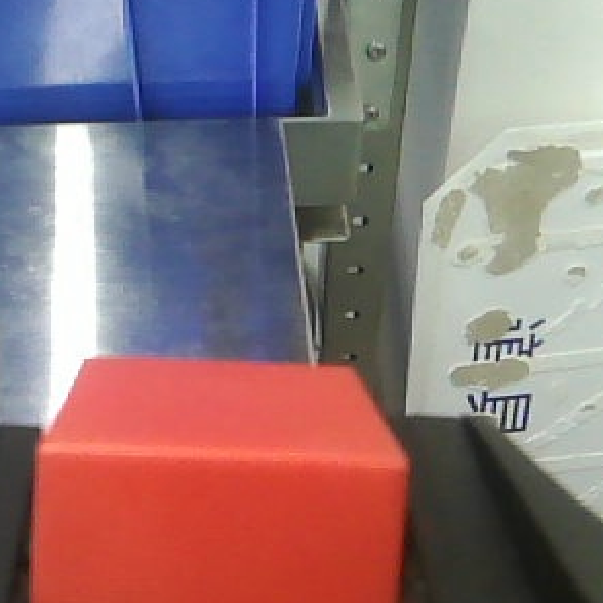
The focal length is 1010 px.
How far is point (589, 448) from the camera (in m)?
1.052
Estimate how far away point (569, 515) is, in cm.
8.8
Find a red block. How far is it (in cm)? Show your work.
Pixel: (214, 565)
Endpoints: (33, 549), (400, 549)
Apparent size = 400 - 33 = 367 px
Physical size ≈ 3.2 cm
Depth = focal length × physical size / apparent size = 1010 × 3.2 / 367 = 8.8 cm
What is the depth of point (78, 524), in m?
0.087
